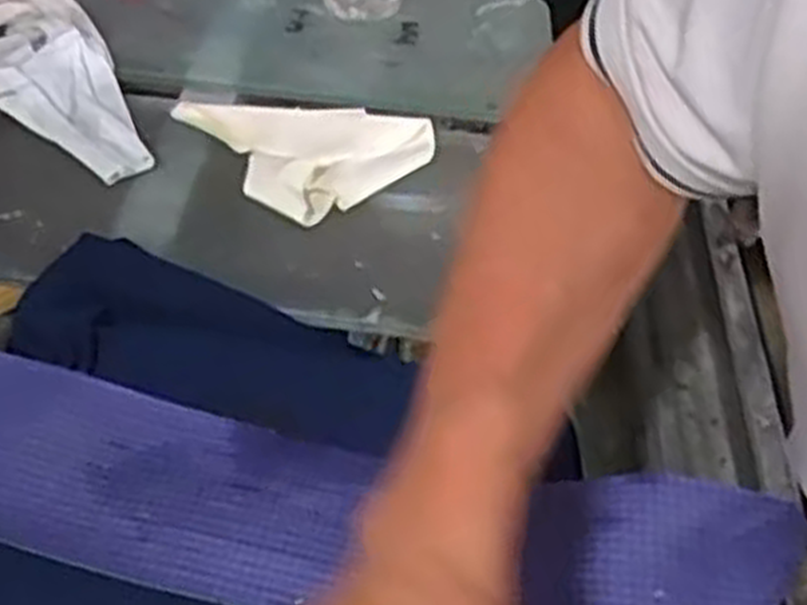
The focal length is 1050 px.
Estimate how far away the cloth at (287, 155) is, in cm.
67.5
